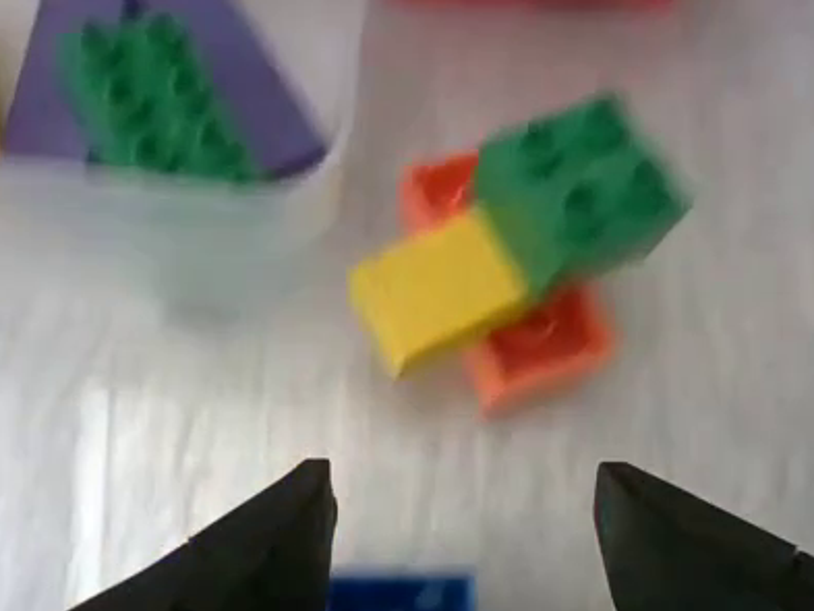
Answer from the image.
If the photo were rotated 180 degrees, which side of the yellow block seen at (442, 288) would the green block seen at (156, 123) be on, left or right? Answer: right
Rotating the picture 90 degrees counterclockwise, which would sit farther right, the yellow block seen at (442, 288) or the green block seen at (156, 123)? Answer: the yellow block
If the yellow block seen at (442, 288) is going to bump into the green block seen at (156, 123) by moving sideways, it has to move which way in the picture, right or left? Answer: left
